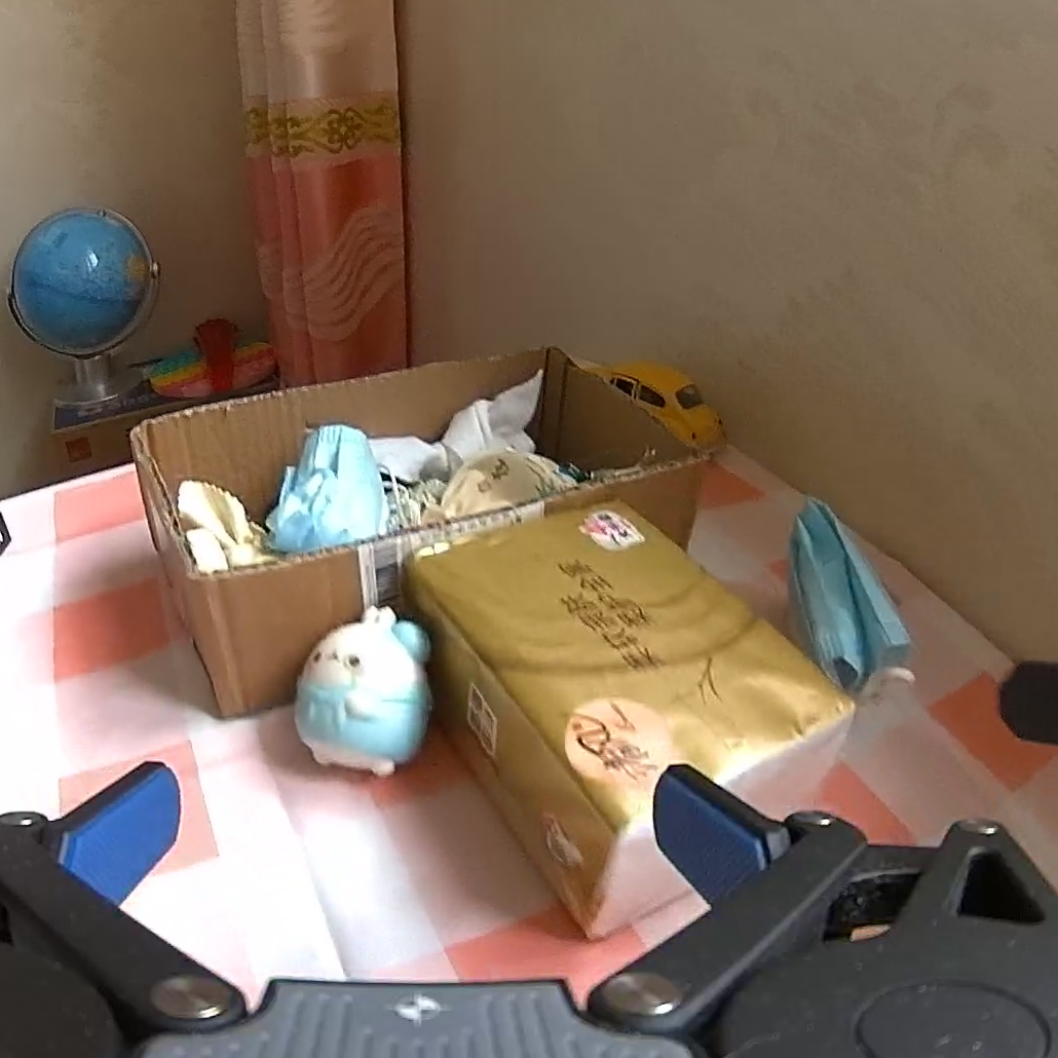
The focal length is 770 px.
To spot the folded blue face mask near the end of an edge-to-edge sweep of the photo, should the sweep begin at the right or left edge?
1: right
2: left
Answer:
2
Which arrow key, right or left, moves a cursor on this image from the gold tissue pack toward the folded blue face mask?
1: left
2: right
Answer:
2
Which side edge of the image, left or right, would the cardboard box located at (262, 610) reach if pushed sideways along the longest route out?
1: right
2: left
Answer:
1
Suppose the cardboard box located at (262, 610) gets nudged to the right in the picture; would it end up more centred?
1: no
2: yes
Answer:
2
